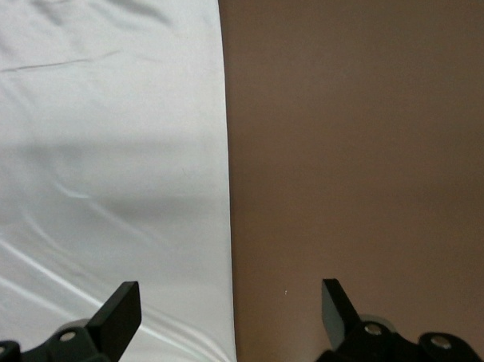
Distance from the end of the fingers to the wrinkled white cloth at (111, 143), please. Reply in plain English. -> The wrinkled white cloth is 14.7 in away.
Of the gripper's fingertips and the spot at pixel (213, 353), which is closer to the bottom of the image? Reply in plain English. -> The spot at pixel (213, 353) is nearer the bottom of the image than the gripper's fingertips.
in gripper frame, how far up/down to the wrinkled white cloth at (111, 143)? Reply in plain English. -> Shift 2.7 in up.
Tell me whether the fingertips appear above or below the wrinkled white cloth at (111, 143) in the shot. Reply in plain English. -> In the shot, the fingertips are below the wrinkled white cloth at (111, 143).
